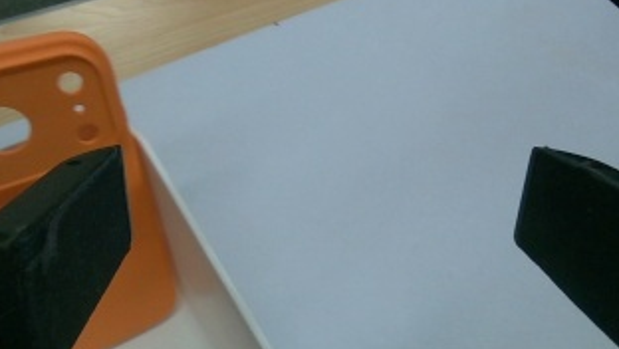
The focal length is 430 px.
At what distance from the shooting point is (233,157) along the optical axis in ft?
0.959

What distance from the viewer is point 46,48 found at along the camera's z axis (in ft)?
0.438

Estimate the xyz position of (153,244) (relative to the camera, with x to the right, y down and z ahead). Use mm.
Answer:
(-74, 33, 199)

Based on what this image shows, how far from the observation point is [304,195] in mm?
294

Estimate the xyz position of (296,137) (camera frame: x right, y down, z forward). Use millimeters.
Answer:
(-10, -27, 314)

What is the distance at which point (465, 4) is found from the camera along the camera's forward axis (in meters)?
0.443

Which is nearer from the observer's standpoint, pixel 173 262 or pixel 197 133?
pixel 173 262

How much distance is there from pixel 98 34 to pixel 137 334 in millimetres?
238

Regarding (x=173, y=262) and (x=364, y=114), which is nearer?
(x=173, y=262)

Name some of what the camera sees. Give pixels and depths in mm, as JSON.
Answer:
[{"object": "orange phone case", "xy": [6, 129], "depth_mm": 259}]

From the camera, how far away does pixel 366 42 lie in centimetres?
37.9

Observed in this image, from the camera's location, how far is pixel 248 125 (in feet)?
1.007

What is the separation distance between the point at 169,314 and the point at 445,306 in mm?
171

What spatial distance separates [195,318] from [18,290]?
187mm

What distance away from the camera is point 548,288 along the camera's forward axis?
31.3 centimetres

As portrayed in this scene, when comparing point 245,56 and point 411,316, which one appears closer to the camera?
point 411,316

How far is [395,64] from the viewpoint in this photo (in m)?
0.376

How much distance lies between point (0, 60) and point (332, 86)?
0.818ft
